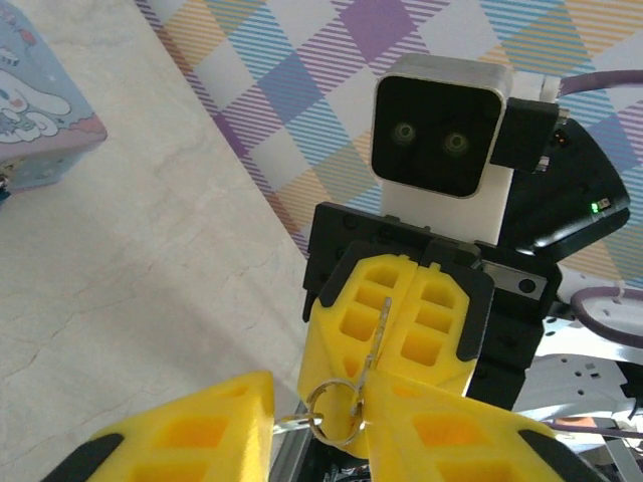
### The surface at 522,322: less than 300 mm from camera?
yes

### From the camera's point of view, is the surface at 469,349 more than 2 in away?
yes

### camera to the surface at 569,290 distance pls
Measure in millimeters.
Depth: 289 mm.

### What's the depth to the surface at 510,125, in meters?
The depth is 0.129 m.

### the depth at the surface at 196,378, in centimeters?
About 39.0 cm.

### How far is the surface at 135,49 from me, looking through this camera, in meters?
0.562 m from the camera.

